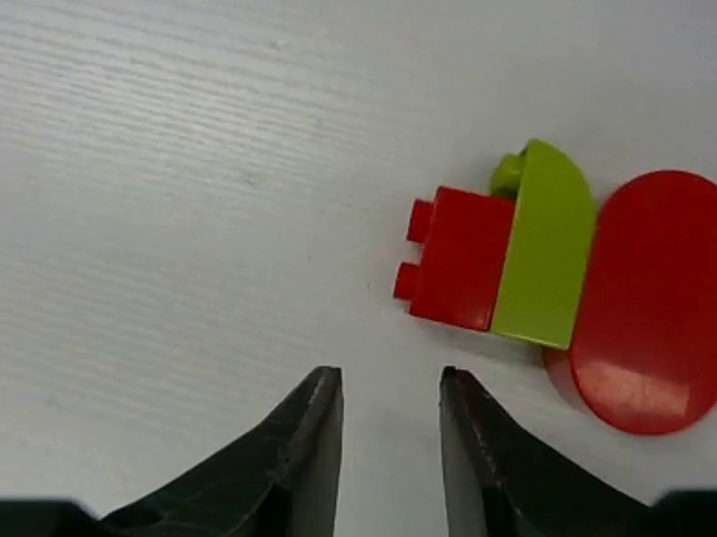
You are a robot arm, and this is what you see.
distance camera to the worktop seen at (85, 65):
0.207 metres.
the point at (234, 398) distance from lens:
0.200 metres.
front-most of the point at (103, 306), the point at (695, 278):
The point at (695, 278).
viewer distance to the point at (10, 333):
0.204 metres.
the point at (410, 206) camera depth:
0.201 metres.
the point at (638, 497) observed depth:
0.194 metres.
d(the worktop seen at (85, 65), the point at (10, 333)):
0.078 metres.
